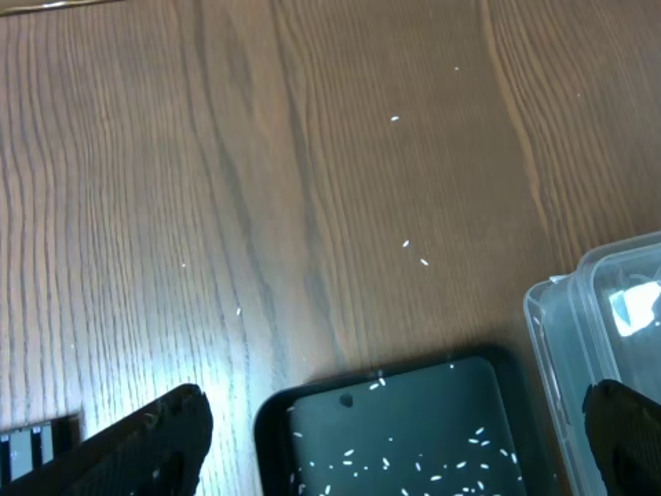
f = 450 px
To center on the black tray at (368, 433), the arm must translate left.
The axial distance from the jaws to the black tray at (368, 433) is 164mm.
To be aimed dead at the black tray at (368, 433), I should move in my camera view down.
